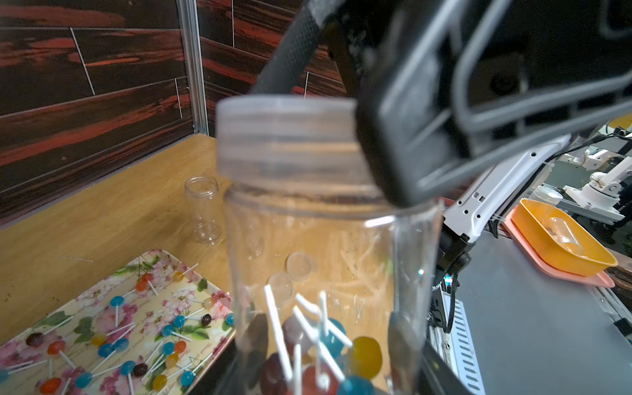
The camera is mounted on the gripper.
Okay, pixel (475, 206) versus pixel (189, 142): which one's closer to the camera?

Pixel (475, 206).

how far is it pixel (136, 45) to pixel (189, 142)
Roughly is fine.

~10 inches.

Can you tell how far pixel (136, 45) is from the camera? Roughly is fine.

~20 inches.

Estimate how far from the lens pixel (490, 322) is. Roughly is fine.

~17 inches.

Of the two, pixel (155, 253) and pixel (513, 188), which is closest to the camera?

Pixel (513, 188).

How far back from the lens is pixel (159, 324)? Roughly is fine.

~12 inches.

